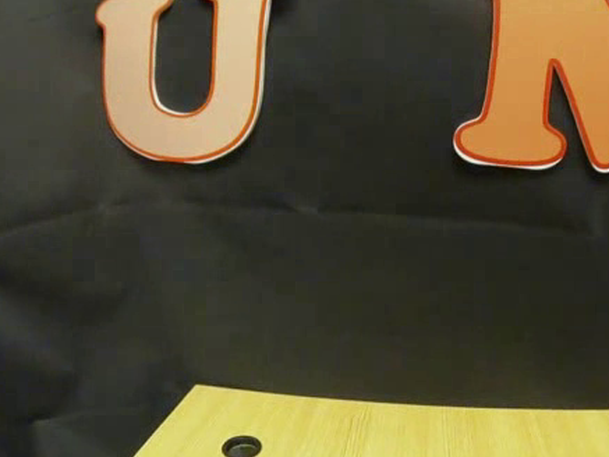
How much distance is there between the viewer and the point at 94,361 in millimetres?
641

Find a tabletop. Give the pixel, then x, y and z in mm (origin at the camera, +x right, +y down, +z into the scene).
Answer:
(241, 446), at (-97, 329, 537)

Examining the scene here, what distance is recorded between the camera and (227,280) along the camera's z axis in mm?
563

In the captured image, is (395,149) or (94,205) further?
(94,205)

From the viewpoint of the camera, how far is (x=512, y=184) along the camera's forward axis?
425 mm

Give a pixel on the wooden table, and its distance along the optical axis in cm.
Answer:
(468,454), 47.6 cm

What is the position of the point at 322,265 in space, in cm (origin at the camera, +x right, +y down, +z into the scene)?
(2.1, 4.9, 52.2)

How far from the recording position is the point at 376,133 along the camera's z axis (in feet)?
1.455

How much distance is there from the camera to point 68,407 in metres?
0.660

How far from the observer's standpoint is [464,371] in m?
0.538

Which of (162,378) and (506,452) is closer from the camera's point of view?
(506,452)

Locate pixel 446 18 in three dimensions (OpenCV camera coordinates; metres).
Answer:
(0.124, -0.244, 0.383)

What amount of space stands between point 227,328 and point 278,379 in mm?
119

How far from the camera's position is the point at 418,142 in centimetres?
43.5

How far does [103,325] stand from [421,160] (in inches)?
20.29

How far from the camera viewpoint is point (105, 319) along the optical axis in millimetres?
615

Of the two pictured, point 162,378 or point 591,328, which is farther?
point 162,378

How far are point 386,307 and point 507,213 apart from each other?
19.4 centimetres

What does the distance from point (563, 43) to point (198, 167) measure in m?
0.417
